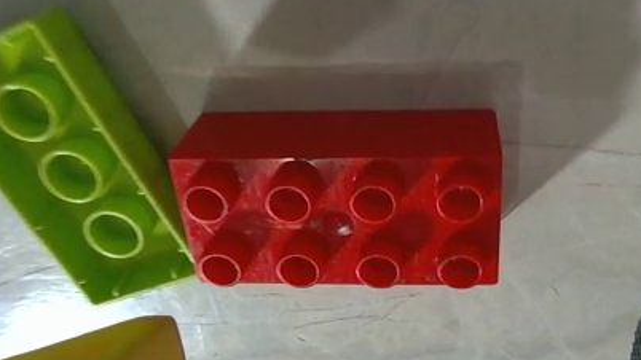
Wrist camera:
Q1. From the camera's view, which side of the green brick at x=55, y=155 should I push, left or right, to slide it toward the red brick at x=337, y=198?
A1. left

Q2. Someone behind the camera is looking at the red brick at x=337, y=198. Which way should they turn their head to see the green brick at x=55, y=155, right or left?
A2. left

